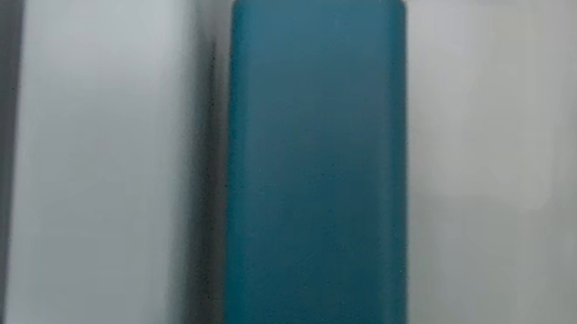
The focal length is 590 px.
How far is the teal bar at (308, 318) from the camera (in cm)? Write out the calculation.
True size: about 2.6 cm
Edges: (224, 318), (405, 318)
Size in pixels = 405 - 224 = 181 px
Depth = focal length * true size / size in pixels = 590 * 2.6 / 181 = 8.5 cm
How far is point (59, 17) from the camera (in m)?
0.09
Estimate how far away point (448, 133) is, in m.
0.12
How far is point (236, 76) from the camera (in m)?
0.09
